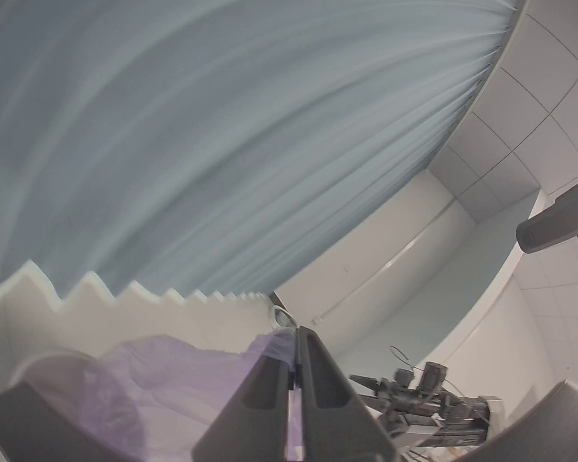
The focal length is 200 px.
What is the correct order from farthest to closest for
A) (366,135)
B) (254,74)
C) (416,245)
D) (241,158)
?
(416,245) > (366,135) > (241,158) > (254,74)

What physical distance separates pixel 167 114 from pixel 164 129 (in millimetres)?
27

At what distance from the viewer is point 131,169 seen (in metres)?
0.292

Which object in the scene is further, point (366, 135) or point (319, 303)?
point (319, 303)

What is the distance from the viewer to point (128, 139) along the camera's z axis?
26.9cm

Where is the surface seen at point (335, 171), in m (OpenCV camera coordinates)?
(0.202, -0.256, 0.818)

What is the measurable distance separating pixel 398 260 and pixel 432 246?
455 mm

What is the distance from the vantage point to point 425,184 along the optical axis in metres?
2.170

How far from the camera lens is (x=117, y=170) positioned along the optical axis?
0.281 meters

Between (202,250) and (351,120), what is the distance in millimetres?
652

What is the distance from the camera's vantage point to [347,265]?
85.15 inches

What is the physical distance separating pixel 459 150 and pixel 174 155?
2546mm

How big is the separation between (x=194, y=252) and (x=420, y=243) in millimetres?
2294

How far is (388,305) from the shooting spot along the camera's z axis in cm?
193.3

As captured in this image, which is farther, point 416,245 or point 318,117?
point 416,245

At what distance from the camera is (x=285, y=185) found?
676 millimetres

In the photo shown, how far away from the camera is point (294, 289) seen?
2203mm

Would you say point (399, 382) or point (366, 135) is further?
point (366, 135)

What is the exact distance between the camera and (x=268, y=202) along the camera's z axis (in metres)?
0.696

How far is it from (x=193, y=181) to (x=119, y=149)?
0.200 metres

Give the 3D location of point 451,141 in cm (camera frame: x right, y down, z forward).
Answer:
(177.7, -98.2, 164.4)

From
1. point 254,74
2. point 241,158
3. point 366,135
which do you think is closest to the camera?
point 254,74

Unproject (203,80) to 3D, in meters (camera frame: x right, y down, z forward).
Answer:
(-0.149, -0.261, 0.274)
